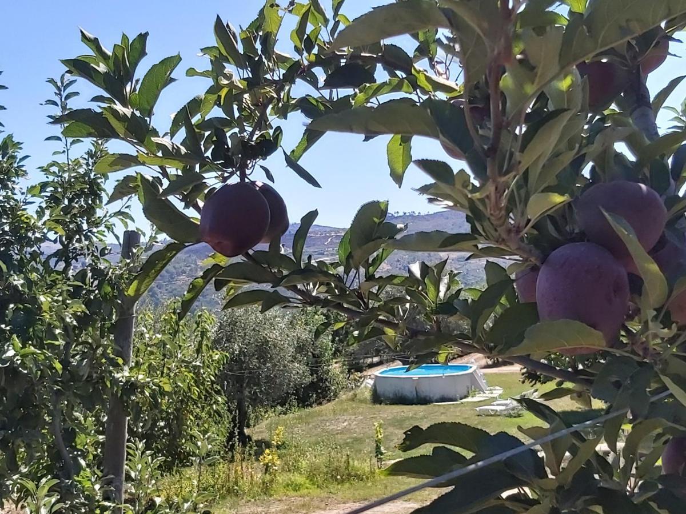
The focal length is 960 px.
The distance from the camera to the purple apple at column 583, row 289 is 823 millimetres.
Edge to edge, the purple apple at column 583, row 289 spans 83 millimetres.
